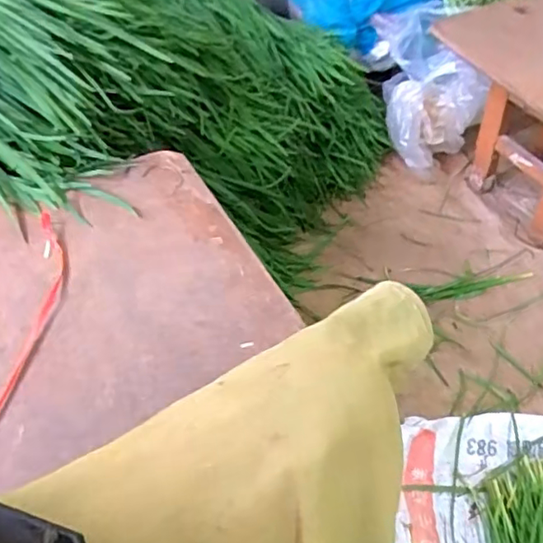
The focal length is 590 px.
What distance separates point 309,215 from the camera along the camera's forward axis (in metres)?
1.04

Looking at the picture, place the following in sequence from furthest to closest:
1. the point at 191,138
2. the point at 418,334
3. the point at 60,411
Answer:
1. the point at 191,138
2. the point at 60,411
3. the point at 418,334

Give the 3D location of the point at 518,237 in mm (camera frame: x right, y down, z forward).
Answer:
(471, -64, 1090)

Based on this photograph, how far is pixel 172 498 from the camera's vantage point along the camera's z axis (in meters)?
0.33

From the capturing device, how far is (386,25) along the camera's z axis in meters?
1.22

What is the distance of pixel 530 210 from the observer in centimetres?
114.1

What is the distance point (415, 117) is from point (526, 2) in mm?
277

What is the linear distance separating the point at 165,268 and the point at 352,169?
634 millimetres

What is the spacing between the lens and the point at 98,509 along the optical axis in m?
0.34

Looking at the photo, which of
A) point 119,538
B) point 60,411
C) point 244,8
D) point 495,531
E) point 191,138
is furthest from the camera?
point 244,8

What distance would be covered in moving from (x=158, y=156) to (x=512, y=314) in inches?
25.60

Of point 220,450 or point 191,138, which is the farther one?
point 191,138

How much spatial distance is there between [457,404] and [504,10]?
0.73 m

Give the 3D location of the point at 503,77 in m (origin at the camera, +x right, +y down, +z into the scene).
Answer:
(0.452, -0.372, 1.153)

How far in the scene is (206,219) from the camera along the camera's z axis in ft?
2.15

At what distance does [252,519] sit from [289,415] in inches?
2.42

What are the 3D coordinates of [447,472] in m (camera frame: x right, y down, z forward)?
(0.244, 0.280, 0.767)

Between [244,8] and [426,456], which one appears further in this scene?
[244,8]

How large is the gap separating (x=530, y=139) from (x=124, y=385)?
101.2 centimetres

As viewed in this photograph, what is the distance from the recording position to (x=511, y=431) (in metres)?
0.81

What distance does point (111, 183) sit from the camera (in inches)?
26.90

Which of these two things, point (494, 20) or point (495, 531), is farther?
point (494, 20)

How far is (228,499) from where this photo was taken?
32.0 cm
